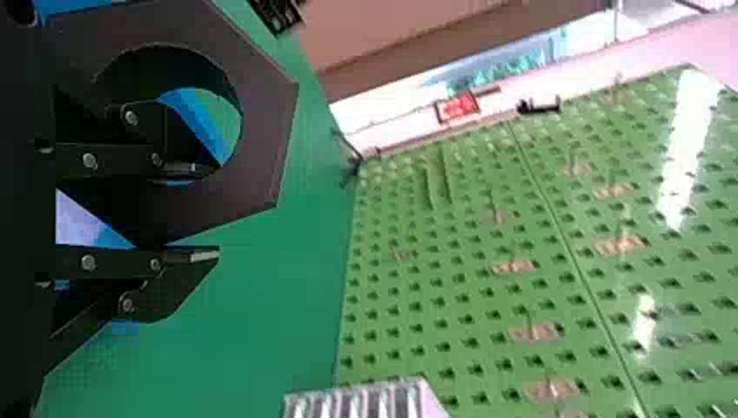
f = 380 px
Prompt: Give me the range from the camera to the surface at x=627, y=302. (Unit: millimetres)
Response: roughly 635 millimetres

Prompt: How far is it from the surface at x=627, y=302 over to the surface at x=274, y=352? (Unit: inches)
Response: roughly 23.3 inches

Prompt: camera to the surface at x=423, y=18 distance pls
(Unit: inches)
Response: roughly 94.4 inches

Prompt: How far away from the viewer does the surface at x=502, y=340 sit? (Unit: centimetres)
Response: roughly 67.4 centimetres

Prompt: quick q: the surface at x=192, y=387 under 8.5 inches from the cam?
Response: no

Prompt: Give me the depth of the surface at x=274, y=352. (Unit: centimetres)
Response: roughly 56.8 centimetres

